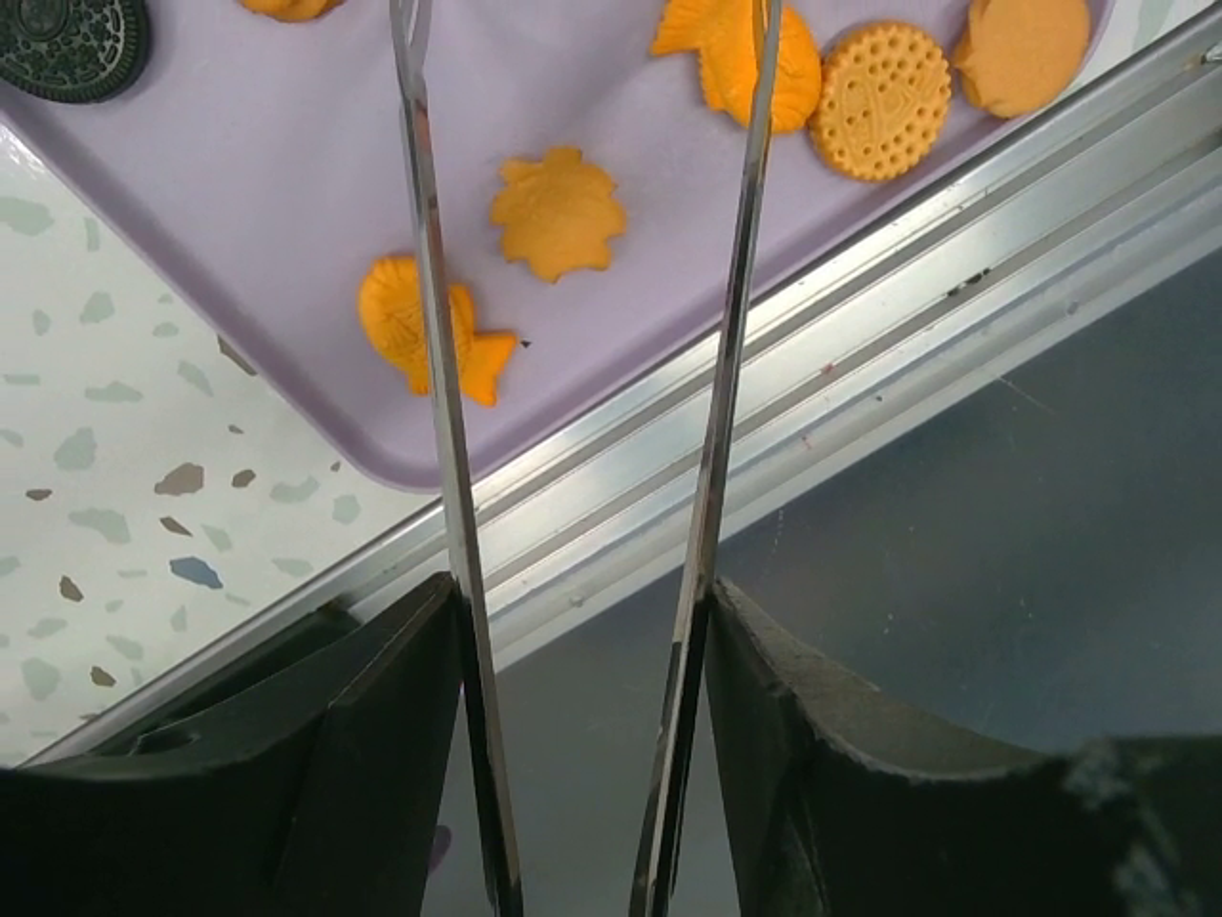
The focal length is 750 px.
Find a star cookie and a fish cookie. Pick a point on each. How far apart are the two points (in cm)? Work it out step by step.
Star cookie: at (558, 211), depth ≈ 24.2 cm
Fish cookie: at (392, 312), depth ≈ 24.6 cm
Offset across the image ≈ 6.4 cm
Depth offset = 24.6 - 24.2 = 0.4 cm
Distance = √(offset across the image² + depth offset²) = √(6.4² + 0.4²) = 6.4 cm
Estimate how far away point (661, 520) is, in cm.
32.5
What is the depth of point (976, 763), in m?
0.06
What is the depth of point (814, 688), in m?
0.09
